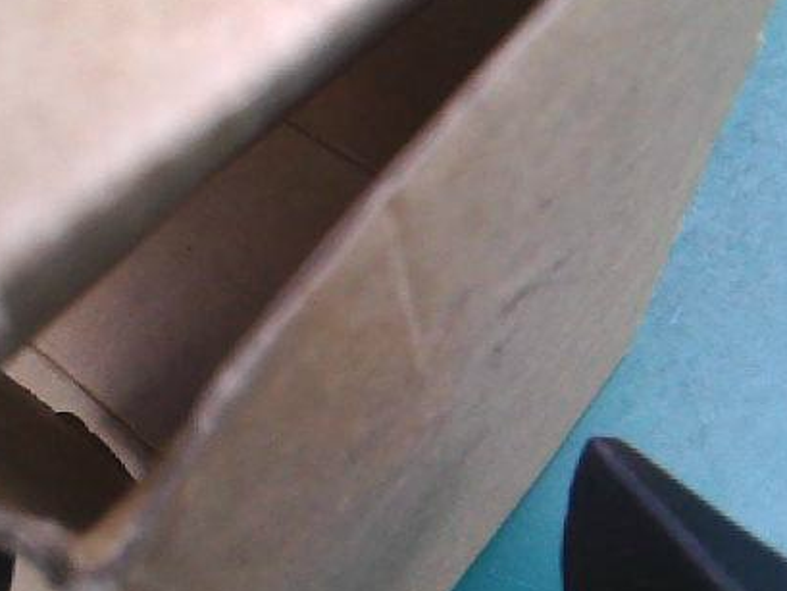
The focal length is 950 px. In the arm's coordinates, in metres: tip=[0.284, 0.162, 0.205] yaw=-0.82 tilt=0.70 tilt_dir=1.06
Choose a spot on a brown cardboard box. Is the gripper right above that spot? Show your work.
Brown cardboard box: pixel (412, 112)
Spot straight below the gripper: (403, 523)
Error right in the picture ≈ 0.006 m
Error up in the picture ≈ 0.106 m
Picture right, in the arm's axes = (cos(yaw), sin(yaw)) = (cos(-0.82), sin(-0.82)) = (0.682, -0.731)
Picture up, in the arm's axes = (-sin(yaw), cos(yaw)) = (0.731, 0.682)
Move = error right · picture right + error up · picture up = 0.006 · (0.682, -0.731) + 0.106 · (0.731, 0.682) = (0.082, 0.068) m
Goal = tip + move = (0.284, 0.162) + (0.082, 0.068) = (0.366, 0.230) m
Distance to move = √(0.082² + 0.068²) = 0.107 m
Lined up (within 0.02 m)? 0.107 ≥ 0.02, so no
